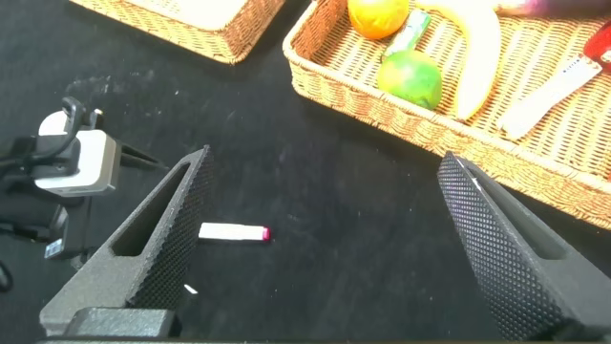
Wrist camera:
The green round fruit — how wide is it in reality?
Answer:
6.7 centimeters
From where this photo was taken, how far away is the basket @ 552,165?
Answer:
26.6 centimeters
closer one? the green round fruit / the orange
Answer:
The green round fruit
